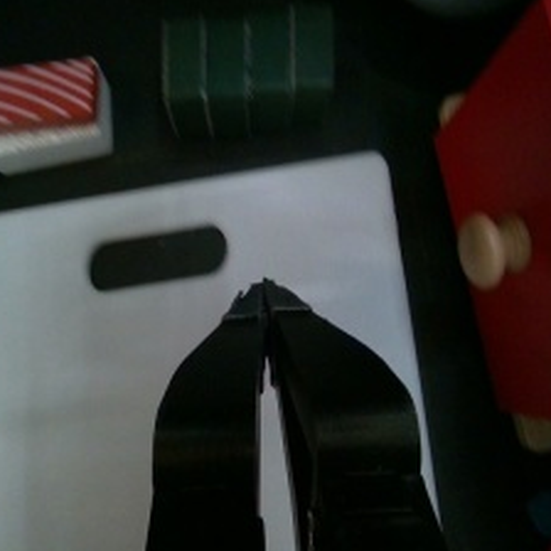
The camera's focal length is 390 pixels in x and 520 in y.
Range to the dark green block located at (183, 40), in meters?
0.211 m.

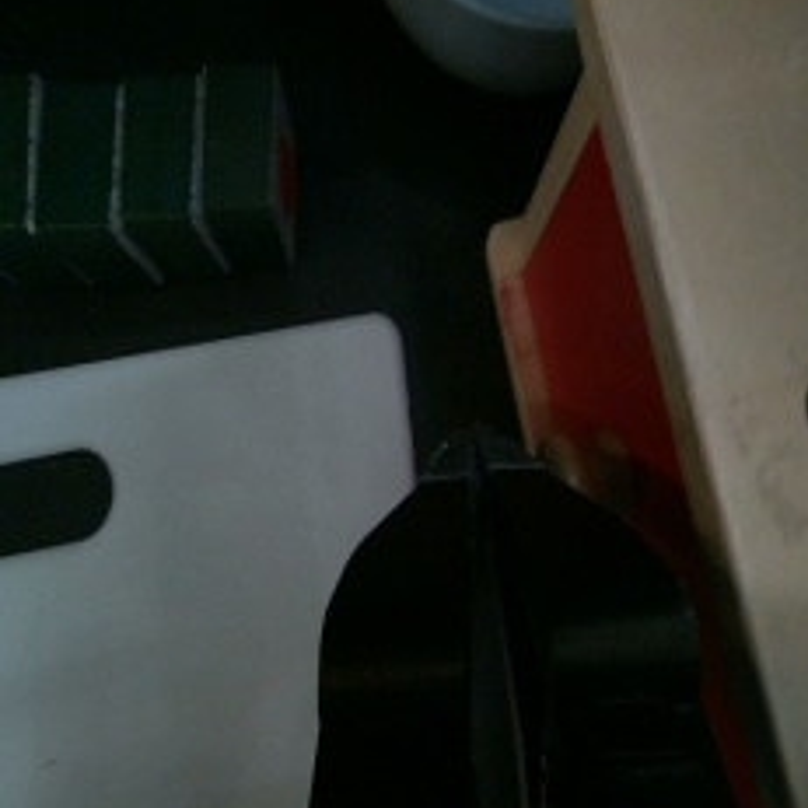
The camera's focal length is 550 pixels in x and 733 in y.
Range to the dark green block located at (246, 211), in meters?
0.164 m.

